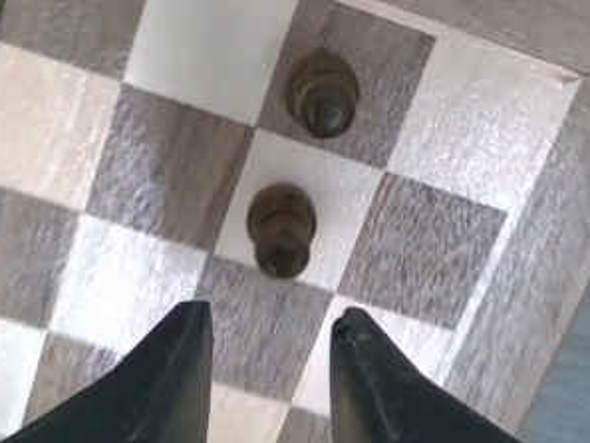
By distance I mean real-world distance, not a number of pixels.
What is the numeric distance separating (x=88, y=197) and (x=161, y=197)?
1.6cm

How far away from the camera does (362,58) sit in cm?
18.2

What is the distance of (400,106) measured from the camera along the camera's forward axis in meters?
0.186

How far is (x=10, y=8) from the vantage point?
17.8cm

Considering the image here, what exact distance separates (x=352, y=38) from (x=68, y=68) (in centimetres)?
6.0

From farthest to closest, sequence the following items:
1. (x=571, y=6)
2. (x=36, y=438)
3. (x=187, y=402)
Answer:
(x=571, y=6)
(x=187, y=402)
(x=36, y=438)

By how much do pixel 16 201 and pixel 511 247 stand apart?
11.1 cm

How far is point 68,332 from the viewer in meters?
0.200

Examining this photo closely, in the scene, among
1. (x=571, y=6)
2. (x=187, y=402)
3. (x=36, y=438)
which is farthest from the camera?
(x=571, y=6)

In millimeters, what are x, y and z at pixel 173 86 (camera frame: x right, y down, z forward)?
(-26, -29, 183)

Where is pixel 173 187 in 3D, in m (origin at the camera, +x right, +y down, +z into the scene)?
(-0.027, -0.007, 0.190)

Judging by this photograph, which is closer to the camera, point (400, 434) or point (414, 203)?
point (400, 434)

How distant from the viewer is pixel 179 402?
0.334 feet

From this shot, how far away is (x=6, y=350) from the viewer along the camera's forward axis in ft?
0.658

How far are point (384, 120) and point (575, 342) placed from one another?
89 mm

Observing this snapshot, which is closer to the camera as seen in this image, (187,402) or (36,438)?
(36,438)

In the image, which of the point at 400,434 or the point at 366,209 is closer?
the point at 400,434

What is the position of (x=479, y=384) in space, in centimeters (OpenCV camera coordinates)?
(4.4, 3.9, 20.6)

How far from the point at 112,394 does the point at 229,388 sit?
10.7cm

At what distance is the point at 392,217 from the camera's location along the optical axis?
19.3 cm

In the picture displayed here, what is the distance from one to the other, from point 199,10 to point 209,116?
2.2cm

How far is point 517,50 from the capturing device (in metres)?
0.182

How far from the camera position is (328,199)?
192 millimetres
